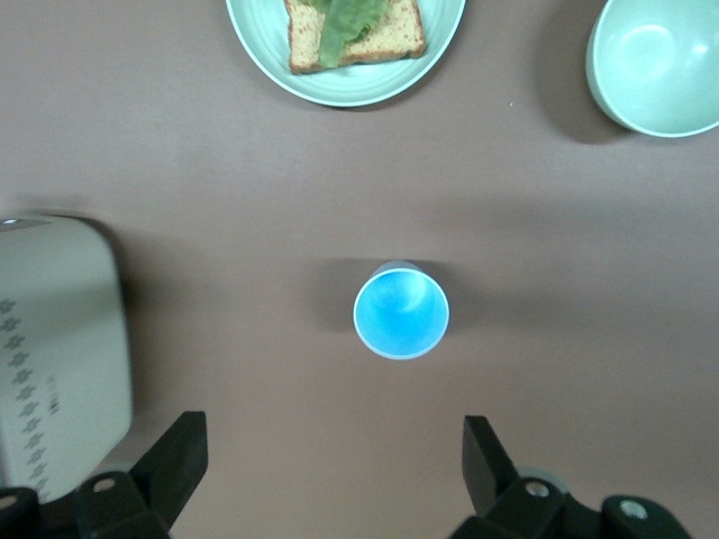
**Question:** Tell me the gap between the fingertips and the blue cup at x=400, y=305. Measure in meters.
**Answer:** approx. 0.27 m

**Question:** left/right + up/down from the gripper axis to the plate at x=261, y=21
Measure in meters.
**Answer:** left: 0.08 m and up: 0.26 m

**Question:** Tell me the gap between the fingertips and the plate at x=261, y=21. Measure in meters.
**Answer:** approx. 0.36 m

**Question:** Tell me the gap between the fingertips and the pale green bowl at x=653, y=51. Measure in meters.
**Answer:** approx. 0.41 m

